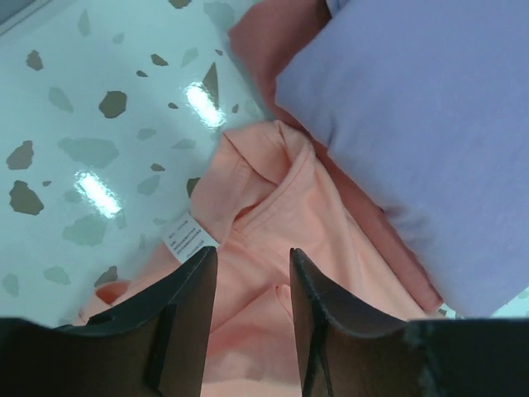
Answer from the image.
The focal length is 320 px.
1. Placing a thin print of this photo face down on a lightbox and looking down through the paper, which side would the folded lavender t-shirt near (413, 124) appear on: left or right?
left
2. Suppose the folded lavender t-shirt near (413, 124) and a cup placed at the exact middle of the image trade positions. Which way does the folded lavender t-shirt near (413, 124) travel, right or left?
left
